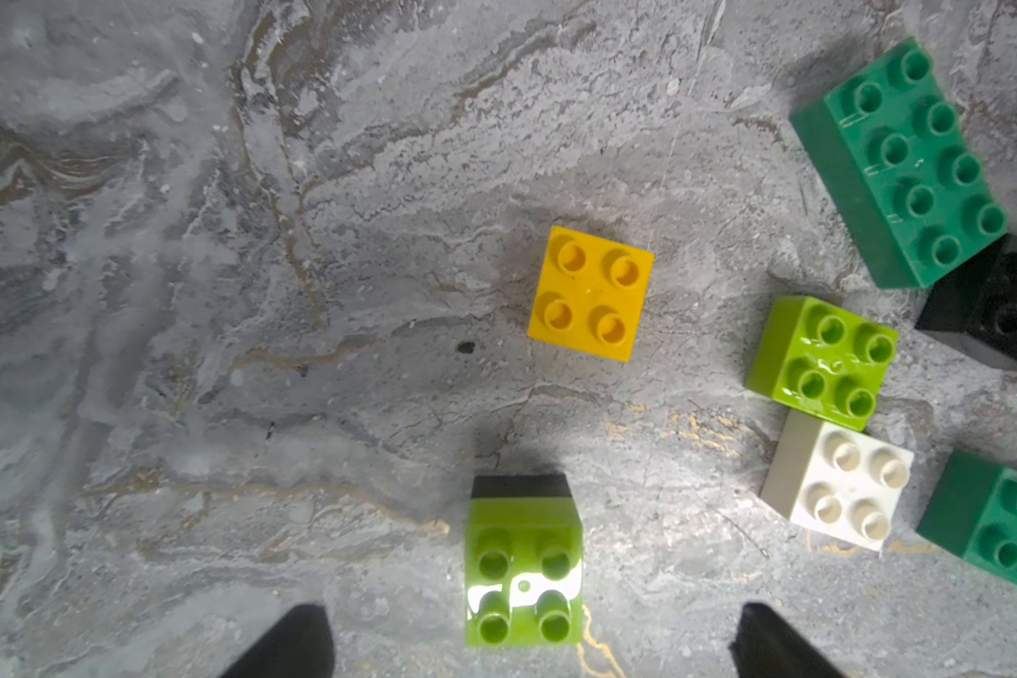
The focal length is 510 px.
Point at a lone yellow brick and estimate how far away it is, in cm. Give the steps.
Pixel: (592, 293)
Edges: (539, 281), (642, 307)
Size in the image = √((642 − 539)² + (307 − 281)²) = 106 px
True size ≈ 3.2 cm
Distance = focal length × true size / size in the image = 510 × 3.2 / 106 = 15.4 cm
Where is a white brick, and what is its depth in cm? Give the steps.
Pixel: (837, 480)
Edges: (818, 532), (853, 432)
Size in the image = √((853 − 818)² + (532 − 432)²) = 106 px
True size ≈ 3.2 cm
Distance = focal length × true size / size in the image = 510 × 3.2 / 106 = 15.4 cm
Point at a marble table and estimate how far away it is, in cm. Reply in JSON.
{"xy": [92, 312], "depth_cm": 16.3}
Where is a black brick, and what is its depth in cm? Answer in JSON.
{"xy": [1007, 302], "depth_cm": 15.5}
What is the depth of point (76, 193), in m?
0.160
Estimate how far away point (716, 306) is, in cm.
17.4
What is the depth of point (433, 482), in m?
0.173
